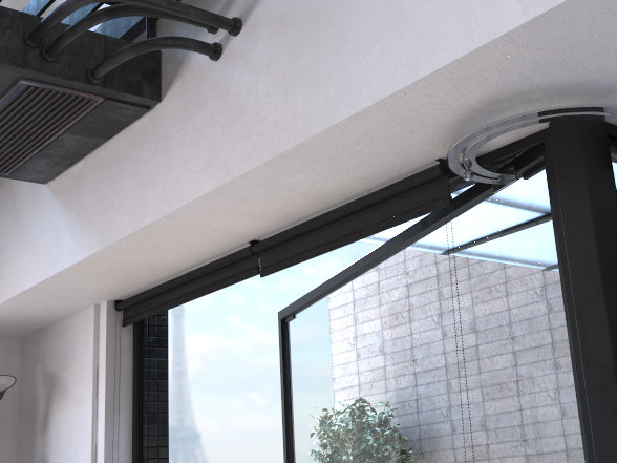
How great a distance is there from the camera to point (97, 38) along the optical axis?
125 inches

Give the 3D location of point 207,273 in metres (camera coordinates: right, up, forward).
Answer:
(-0.40, -0.17, 3.75)

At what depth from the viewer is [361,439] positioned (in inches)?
147

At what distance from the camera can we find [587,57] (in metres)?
2.12

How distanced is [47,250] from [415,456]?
172 cm

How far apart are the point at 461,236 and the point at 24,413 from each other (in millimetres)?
2856

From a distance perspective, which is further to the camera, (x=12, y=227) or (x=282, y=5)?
(x=12, y=227)

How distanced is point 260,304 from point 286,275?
1.83 m

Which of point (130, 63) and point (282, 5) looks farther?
point (130, 63)

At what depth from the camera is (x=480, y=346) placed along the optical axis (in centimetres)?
290

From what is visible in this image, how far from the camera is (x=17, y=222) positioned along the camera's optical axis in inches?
167

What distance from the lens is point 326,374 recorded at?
13.5ft

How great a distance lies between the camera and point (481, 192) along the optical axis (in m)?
2.90

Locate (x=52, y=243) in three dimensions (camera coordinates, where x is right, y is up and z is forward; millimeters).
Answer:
(-1029, -44, 3882)

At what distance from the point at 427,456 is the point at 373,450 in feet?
1.51

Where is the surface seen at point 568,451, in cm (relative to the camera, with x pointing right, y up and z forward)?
(69, -59, 245)

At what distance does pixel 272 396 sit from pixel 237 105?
40376mm

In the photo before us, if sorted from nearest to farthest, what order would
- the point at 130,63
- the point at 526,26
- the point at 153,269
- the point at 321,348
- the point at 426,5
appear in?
the point at 526,26 → the point at 426,5 → the point at 130,63 → the point at 153,269 → the point at 321,348

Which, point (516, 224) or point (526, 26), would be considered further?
point (516, 224)

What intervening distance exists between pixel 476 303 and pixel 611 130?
2.37 ft

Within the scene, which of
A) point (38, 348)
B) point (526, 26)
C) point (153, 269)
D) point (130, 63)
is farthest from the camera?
point (38, 348)

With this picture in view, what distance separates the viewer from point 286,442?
14.9 feet

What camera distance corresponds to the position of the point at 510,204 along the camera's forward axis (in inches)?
109
